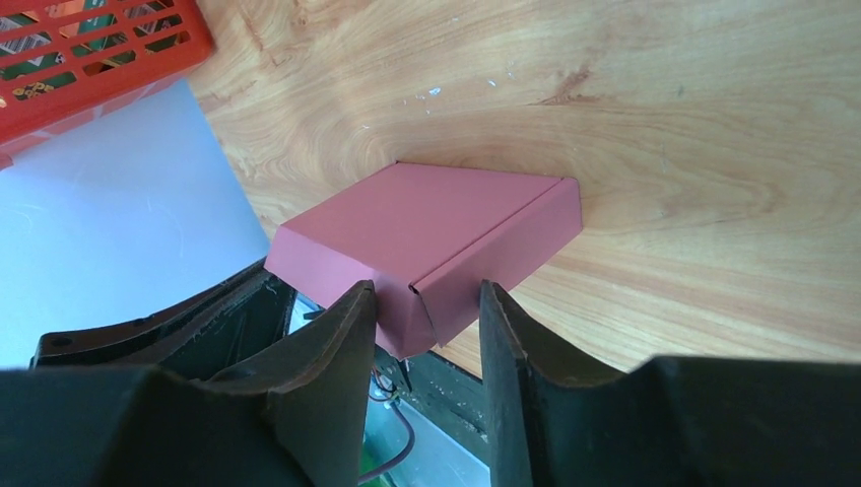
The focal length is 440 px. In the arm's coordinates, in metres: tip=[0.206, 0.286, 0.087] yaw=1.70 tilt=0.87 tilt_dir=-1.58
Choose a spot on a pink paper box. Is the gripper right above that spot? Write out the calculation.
Pink paper box: at (432, 228)
Where the gripper would land: (550, 201)
Offset right in the image ~ -0.014 m
Offset up in the image ~ 0.006 m, after correcting for the viewing angle (in raw pixels, the point is below the landing spot)
Image right, in the arm's axes = (cos(yaw), sin(yaw)) = (cos(1.70), sin(1.70)) = (-0.129, 0.992)
Image up, in the arm's axes = (-sin(yaw), cos(yaw)) = (-0.992, -0.129)
Move = offset right * image right + offset up * image up = -0.014 * (-0.129, 0.992) + 0.006 * (-0.992, -0.129) = (-0.004, -0.015) m
Goal = tip + move = (0.206, 0.286) + (-0.004, -0.015) = (0.202, 0.271) m
Length of the move = sqrt((-0.004)**2 + (-0.015)**2) = 0.016 m
Lined up (within 0.02 m)? 0.016 < 0.02, so yes
